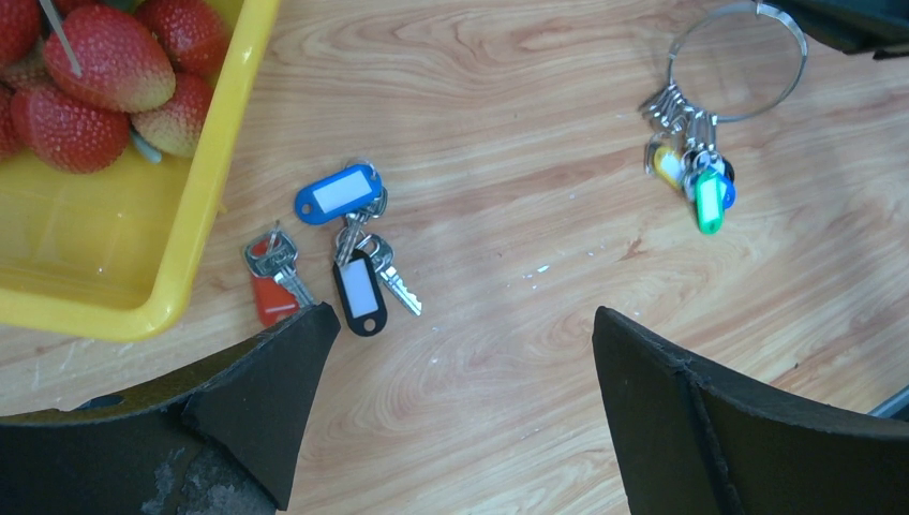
How broad is the blue-tagged key at pixel (x=336, y=195)? Round it. Reply in plain English.
Answer:
2 centimetres wide.
Along whichever side is longest, how long is the blue-tagged key at pixel (x=336, y=195)? Round it. Reply in plain English.
Answer:
I'd say 5 centimetres.
width of the black-tagged key at pixel (x=355, y=276)? Round it. Reply in plain English.
Answer:
Close to 2 centimetres.
Straight-line distance, the blue-tagged key at pixel (x=336, y=195) to the yellow fruit tray at pixel (x=105, y=231)? Round it. Reply in plain English.
Answer:
11 centimetres or so.
From this vantage point, how far off is the yellow fruit tray? Round it. Reply in plain English.
Answer:
It's 21 centimetres away.
